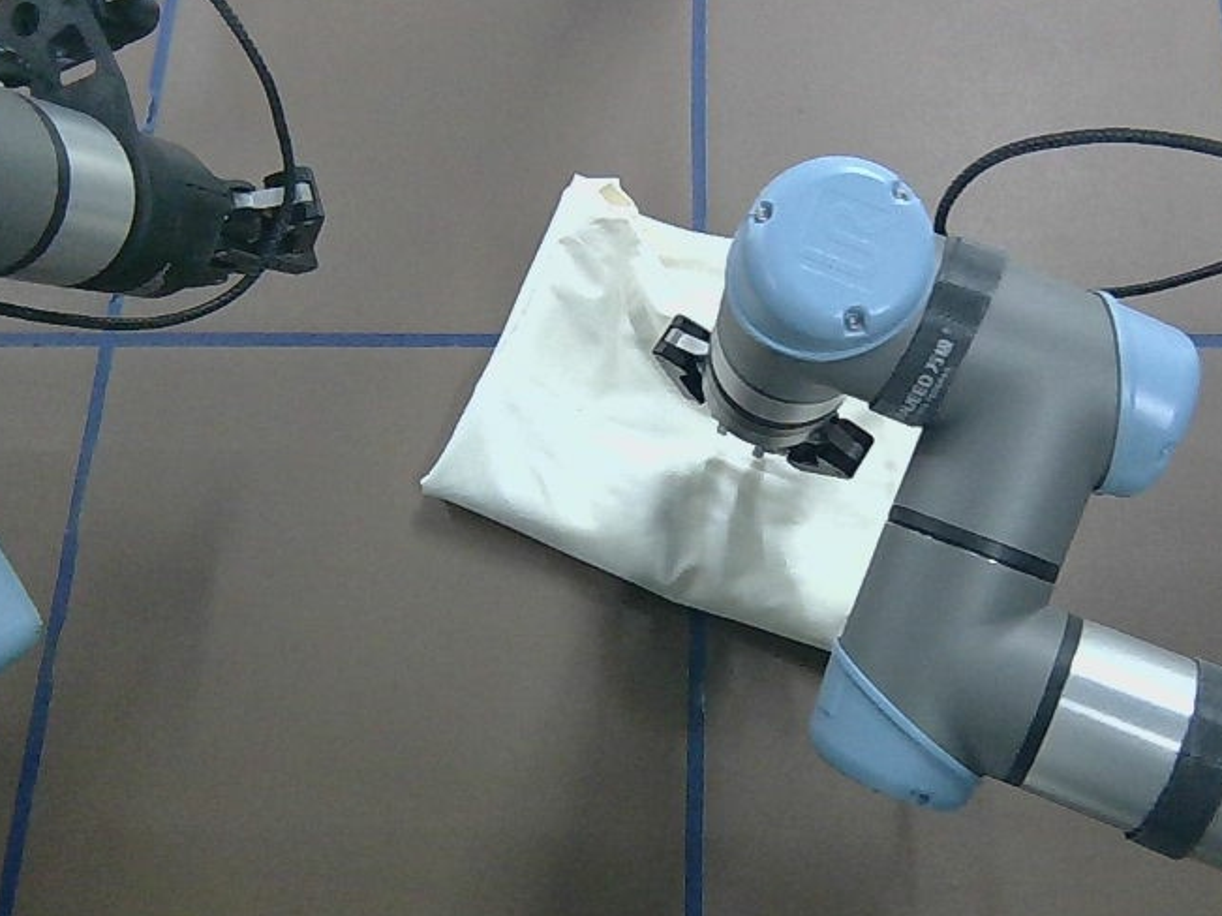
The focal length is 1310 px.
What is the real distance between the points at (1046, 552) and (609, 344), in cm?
43.6
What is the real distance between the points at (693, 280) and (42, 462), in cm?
44.5
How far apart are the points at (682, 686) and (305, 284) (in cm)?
38.7
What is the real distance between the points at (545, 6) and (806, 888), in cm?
66.9
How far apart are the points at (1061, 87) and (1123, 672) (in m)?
0.60
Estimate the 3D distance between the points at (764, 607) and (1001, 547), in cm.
30.9
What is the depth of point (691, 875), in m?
0.78
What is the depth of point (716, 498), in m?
0.83
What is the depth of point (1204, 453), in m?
0.87
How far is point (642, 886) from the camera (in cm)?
76.9
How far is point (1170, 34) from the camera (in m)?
0.99
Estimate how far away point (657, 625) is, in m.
0.83
